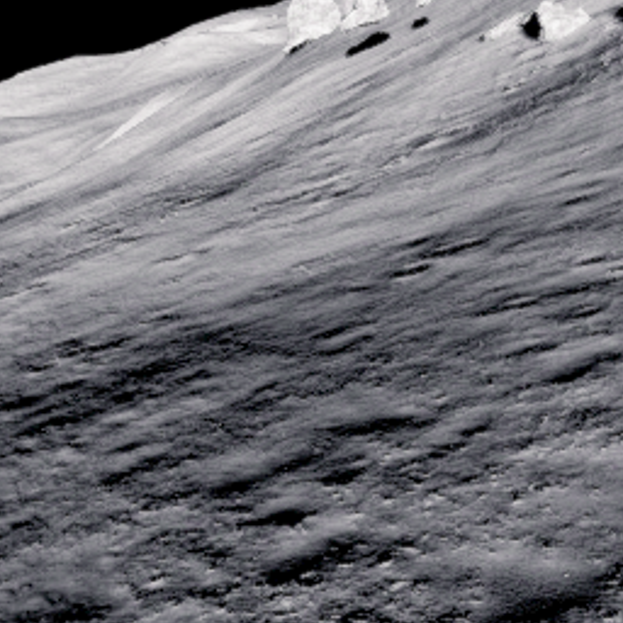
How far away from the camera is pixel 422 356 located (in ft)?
36.5

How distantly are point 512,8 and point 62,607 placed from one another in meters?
41.2

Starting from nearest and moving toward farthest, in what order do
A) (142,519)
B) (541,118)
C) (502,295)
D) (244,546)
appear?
(244,546) < (142,519) < (502,295) < (541,118)

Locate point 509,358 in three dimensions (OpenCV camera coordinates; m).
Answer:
(2.39, 0.65, 10.13)

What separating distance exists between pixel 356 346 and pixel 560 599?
692cm

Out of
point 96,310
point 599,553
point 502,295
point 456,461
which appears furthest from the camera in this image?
point 96,310

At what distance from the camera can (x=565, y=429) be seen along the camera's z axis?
807 centimetres

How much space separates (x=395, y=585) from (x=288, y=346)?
7.40 meters

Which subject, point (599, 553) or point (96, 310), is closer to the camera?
point (599, 553)

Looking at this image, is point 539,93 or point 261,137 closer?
point 539,93

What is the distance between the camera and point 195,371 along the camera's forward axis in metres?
13.9

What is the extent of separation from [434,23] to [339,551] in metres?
48.7

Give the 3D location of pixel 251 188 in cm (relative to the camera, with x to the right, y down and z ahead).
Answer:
(-269, -493, 3325)

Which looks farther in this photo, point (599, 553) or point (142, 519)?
point (142, 519)

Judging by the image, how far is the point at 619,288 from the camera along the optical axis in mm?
11237

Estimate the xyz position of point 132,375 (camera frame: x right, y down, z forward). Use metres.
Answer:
(-3.56, 1.29, 14.91)

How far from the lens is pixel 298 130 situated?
41.5 m

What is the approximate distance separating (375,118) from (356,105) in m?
4.65

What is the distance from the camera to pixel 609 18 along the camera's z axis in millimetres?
31801

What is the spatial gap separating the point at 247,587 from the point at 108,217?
37.1 metres

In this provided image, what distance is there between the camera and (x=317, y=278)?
17338 mm

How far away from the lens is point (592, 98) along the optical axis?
23.8 m

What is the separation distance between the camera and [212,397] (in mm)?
12247
